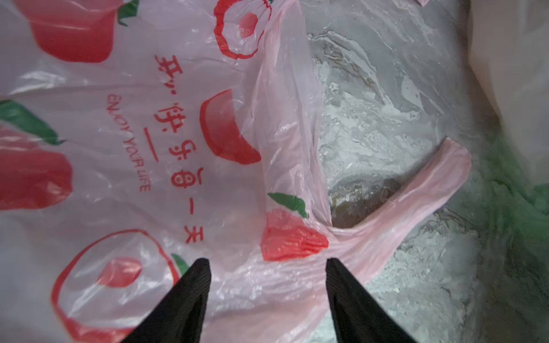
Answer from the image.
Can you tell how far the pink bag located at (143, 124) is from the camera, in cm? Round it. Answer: 11
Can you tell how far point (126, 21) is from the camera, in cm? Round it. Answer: 11
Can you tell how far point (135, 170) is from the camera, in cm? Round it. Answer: 12
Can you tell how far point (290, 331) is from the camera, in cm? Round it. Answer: 13
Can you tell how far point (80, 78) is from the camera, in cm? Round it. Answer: 10
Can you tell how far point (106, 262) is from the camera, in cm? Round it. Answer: 11
